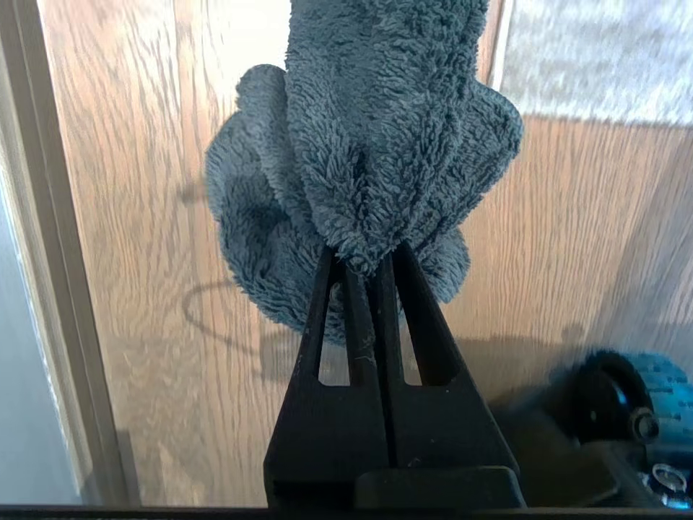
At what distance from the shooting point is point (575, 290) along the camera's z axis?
53.4cm

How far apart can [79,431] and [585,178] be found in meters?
0.609

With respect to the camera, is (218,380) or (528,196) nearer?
(528,196)

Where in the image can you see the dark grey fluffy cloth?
(367, 144)

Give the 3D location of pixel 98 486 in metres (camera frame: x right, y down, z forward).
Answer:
(-0.307, 0.281, 0.562)

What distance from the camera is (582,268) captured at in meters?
0.523

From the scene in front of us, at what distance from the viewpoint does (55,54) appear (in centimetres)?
41.0

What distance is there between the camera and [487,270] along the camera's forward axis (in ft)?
1.704

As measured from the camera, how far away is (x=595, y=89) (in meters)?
0.439

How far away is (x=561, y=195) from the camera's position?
487 mm

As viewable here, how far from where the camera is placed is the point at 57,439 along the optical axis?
0.494 meters

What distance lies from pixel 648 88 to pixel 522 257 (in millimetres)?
191

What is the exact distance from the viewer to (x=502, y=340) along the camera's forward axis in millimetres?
558

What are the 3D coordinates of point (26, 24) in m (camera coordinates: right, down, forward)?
(-0.268, -0.197, 0.382)

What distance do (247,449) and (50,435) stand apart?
238 millimetres

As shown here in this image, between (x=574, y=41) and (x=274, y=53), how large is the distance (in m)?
0.264

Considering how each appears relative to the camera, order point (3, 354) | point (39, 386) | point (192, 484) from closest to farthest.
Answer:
point (3, 354) < point (39, 386) < point (192, 484)

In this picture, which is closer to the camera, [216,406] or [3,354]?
[3,354]
